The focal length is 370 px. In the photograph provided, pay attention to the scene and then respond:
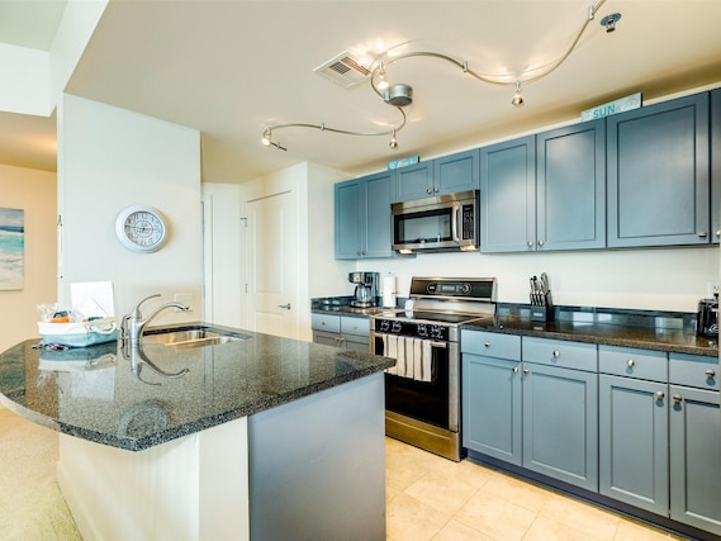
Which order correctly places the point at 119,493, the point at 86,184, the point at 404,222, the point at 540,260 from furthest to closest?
the point at 404,222
the point at 540,260
the point at 86,184
the point at 119,493

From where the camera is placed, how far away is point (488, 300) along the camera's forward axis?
9.56 feet

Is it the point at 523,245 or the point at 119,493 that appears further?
the point at 523,245

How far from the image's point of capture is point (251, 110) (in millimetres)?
2398

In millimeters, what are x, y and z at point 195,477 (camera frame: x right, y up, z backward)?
(-404, -508, -930)

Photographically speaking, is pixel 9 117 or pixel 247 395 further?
pixel 9 117

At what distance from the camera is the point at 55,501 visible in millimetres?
2151

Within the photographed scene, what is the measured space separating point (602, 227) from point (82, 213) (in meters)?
3.09

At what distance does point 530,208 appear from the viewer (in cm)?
248

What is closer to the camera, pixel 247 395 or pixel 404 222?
pixel 247 395

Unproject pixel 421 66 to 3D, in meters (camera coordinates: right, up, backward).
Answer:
(0.31, 1.02, -1.86)

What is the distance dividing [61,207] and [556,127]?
3.25m

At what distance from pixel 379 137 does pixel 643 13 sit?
171cm

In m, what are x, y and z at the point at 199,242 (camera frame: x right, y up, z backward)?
(-1.16, 0.20, -2.74)

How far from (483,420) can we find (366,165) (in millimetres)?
2469

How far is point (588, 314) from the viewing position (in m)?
2.47

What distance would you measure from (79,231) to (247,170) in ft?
5.94

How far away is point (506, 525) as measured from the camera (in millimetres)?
1868

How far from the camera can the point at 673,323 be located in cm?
216

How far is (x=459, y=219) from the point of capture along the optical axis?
2.82 metres

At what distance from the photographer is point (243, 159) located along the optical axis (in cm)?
340

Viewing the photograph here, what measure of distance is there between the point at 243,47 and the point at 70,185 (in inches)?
53.5

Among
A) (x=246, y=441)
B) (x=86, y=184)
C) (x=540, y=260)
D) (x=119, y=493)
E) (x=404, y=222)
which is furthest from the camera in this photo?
(x=404, y=222)
